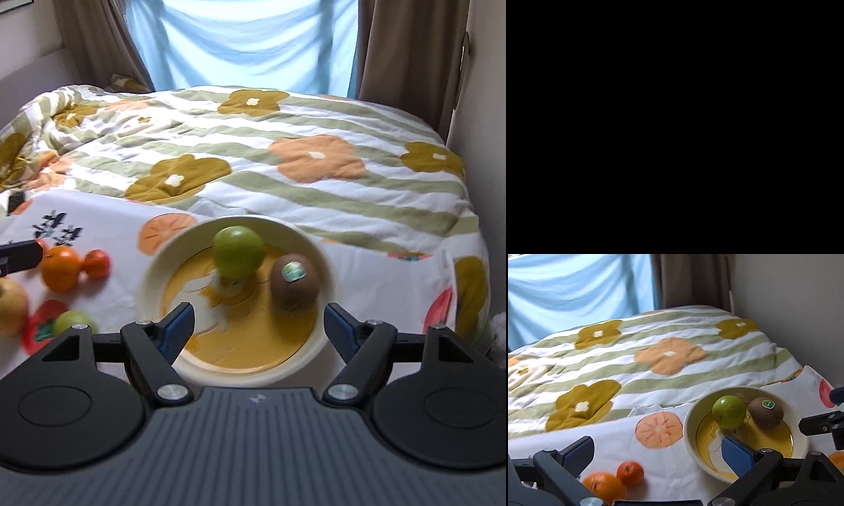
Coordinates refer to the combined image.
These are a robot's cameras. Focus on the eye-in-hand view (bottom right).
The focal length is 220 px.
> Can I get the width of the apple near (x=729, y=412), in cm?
About 5.4 cm
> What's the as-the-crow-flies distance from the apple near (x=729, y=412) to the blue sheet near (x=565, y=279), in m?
About 1.474 m
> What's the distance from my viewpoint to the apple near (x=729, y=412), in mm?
About 334 mm
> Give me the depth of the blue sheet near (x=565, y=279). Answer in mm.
About 1328 mm
